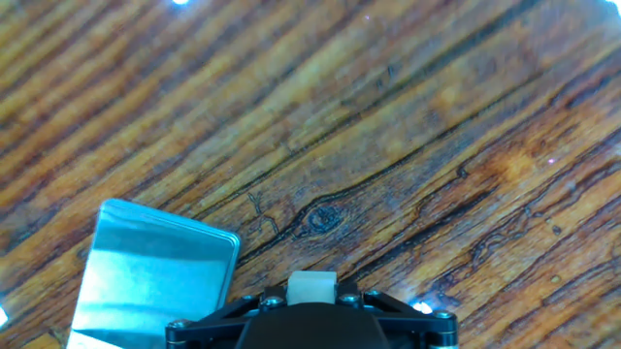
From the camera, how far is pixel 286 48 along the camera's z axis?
0.314 meters

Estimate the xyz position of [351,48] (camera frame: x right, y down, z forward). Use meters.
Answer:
(0.026, -0.093, 0.308)

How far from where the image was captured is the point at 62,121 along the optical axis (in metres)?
0.333

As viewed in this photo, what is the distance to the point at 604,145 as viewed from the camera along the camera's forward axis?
11.44 inches

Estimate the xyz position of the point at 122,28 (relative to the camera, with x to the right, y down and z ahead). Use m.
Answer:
(-0.142, -0.113, 0.327)

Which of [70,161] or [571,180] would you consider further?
[70,161]

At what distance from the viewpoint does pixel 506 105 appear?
0.297 meters

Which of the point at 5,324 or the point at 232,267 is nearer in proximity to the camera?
the point at 232,267

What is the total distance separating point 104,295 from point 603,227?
35.0cm

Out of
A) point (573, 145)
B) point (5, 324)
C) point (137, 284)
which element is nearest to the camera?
point (573, 145)

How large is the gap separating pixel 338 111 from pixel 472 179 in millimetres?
103

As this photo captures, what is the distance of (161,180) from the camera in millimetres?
326

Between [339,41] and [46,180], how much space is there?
0.802 ft

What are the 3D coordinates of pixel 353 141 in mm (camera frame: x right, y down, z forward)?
(28, -28, 309)

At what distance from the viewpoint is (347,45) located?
0.308m

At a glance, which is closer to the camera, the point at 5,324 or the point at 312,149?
the point at 312,149

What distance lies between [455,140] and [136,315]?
25.8 cm

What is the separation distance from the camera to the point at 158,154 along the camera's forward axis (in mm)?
326

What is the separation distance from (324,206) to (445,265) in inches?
3.66

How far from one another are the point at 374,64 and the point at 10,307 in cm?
33.4

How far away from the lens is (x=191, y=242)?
1.025 feet

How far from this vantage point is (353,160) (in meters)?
0.309

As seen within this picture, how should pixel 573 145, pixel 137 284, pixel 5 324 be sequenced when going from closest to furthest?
1. pixel 573 145
2. pixel 137 284
3. pixel 5 324
